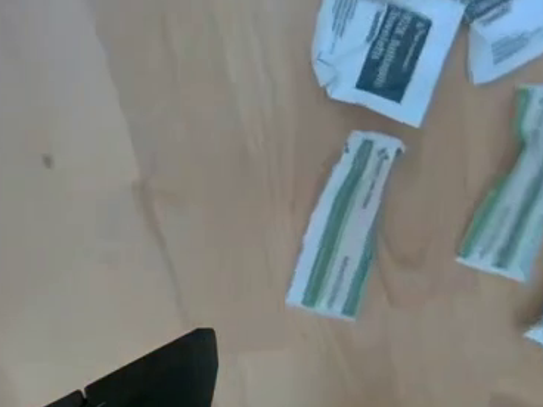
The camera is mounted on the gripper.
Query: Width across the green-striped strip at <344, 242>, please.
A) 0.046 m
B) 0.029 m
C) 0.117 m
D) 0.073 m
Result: B) 0.029 m
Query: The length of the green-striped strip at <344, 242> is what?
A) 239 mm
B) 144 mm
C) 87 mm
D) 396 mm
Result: C) 87 mm
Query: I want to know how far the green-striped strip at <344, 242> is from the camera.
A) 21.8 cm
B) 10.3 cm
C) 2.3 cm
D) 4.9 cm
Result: A) 21.8 cm
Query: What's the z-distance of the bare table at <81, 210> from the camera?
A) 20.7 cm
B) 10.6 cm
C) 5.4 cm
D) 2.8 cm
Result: A) 20.7 cm
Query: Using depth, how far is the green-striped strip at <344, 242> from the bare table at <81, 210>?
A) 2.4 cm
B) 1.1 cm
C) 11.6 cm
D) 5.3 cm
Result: C) 11.6 cm
